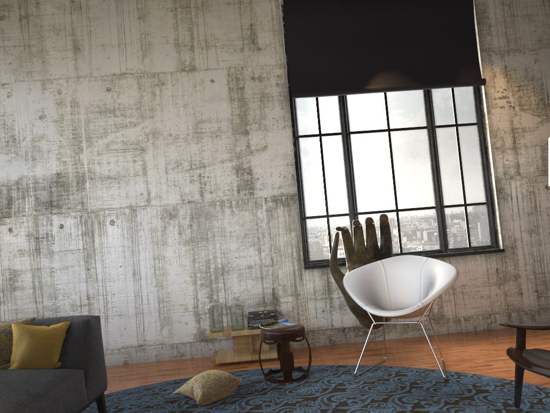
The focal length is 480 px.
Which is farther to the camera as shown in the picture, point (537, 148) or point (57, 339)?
point (537, 148)

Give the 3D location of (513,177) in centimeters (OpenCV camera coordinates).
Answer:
(303, -56, 603)

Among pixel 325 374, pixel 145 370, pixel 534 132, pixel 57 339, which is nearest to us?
pixel 57 339

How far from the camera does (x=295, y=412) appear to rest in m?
3.45

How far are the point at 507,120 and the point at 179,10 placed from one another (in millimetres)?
4388

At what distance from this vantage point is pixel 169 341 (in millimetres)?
5694

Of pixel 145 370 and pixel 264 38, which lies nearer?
pixel 145 370

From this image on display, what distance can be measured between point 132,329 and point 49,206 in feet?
5.89

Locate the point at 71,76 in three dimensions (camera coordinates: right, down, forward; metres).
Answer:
(-2.50, -1.79, 5.86)

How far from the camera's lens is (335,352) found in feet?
17.5

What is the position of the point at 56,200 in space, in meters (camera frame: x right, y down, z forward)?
(-2.64, -0.26, 5.74)

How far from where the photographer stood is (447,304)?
5.88 m

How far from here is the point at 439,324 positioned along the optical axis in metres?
5.86

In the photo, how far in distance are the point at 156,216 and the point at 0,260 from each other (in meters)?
1.91

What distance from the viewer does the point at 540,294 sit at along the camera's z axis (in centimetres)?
594

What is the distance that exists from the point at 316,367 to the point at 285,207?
2.01m

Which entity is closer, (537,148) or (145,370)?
(145,370)

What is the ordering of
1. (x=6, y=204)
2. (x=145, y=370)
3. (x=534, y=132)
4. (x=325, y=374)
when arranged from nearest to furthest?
(x=325, y=374), (x=145, y=370), (x=6, y=204), (x=534, y=132)

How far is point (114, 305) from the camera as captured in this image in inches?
224

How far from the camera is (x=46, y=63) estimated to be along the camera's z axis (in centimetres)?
586

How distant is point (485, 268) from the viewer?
5.94 m

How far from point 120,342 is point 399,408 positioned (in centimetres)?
358

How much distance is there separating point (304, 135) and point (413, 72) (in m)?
1.60
